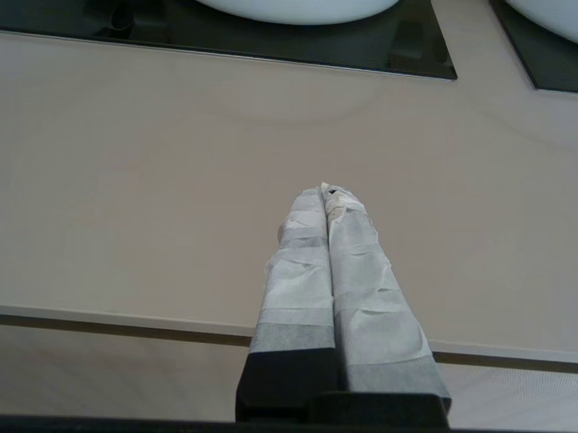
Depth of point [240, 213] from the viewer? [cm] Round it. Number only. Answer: 25
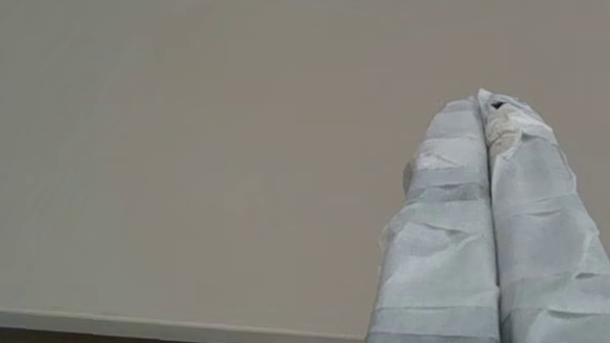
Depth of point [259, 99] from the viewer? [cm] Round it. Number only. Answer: 27
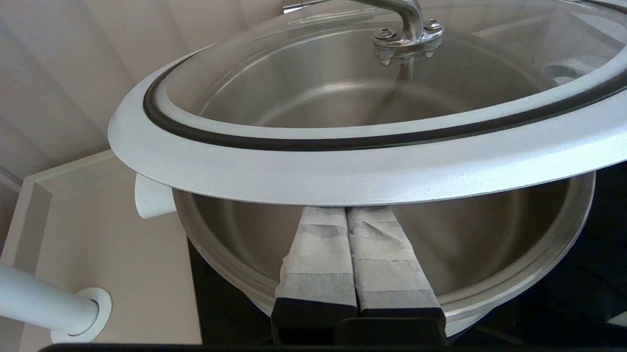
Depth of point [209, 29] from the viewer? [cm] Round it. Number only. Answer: 40
